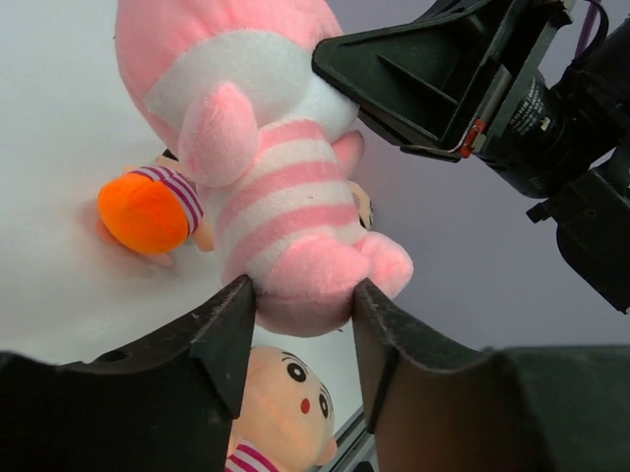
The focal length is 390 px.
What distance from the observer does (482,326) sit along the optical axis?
579mm

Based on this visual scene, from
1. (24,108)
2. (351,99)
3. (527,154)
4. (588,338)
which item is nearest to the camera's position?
(351,99)

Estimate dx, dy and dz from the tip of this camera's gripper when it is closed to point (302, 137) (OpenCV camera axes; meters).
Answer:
(0.000, -0.058, 0.005)

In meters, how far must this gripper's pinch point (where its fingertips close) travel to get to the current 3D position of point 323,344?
0.402

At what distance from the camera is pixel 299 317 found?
0.431 ft

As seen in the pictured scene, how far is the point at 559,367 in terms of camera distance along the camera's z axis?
0.108 ft

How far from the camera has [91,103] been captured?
414 millimetres

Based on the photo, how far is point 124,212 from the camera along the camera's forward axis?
0.334 m

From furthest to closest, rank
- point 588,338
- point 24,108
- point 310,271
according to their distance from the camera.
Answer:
point 588,338
point 24,108
point 310,271

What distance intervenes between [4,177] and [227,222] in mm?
292

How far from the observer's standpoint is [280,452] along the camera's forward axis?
31.5 cm

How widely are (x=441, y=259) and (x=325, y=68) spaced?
1.571 feet

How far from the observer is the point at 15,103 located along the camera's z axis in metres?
0.353

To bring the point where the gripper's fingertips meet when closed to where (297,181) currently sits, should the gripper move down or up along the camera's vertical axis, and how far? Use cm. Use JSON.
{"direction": "up", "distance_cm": 3.9}

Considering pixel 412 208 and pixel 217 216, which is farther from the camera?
pixel 412 208

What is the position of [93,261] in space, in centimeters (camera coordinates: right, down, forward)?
(-20.3, 1.8, 34.5)

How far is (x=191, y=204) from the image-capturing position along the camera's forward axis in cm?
36.1

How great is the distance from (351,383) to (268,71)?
0.480 metres

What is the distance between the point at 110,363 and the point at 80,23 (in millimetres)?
531

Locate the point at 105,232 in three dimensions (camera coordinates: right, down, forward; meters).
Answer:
(-0.202, -0.009, 0.365)

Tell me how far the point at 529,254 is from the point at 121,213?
1.658 feet

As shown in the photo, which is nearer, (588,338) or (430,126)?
(430,126)

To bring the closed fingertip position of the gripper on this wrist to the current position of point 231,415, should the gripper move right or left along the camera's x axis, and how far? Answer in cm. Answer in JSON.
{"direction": "left", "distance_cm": 2.0}

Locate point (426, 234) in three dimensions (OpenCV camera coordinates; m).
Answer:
(0.171, -0.011, 0.605)

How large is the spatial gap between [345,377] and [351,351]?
0.045 meters

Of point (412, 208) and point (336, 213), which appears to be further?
point (412, 208)

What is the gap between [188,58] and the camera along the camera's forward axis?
0.131 m
